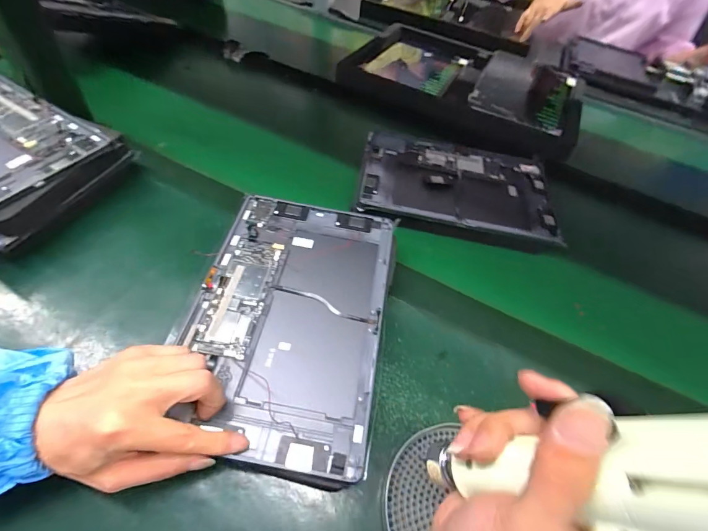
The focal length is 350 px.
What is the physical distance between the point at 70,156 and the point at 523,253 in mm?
527

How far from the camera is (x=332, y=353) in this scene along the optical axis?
301mm

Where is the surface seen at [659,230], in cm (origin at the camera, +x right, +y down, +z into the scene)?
(46.3, -5.3, 53.1)

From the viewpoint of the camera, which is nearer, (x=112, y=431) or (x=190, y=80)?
(x=112, y=431)

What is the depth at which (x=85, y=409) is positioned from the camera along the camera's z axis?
214 millimetres

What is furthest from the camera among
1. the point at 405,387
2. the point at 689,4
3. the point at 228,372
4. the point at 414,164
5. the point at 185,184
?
the point at 689,4

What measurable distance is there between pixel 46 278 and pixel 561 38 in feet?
4.270

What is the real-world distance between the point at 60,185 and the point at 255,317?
0.815 feet

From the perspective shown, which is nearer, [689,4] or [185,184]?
[185,184]

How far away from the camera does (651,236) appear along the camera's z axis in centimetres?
52.9

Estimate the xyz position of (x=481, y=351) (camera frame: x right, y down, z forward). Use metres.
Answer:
(0.125, 0.084, 0.343)

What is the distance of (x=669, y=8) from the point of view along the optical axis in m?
0.891

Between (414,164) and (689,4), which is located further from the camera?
(689,4)

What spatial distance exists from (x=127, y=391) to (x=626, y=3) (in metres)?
1.331

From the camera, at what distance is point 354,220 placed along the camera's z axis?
1.284 ft

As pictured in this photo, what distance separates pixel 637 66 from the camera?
0.914m

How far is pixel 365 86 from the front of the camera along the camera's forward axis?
64.1cm

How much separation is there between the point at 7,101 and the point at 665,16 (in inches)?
54.00

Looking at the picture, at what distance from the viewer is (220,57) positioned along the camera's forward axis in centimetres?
66.3

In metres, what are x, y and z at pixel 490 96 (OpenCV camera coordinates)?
(0.270, -0.334, 0.695)

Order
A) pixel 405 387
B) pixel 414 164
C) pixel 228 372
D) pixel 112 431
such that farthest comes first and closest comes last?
1. pixel 414 164
2. pixel 405 387
3. pixel 228 372
4. pixel 112 431

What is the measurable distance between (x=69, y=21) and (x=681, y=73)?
1.208 meters

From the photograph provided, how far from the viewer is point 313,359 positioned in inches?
11.74
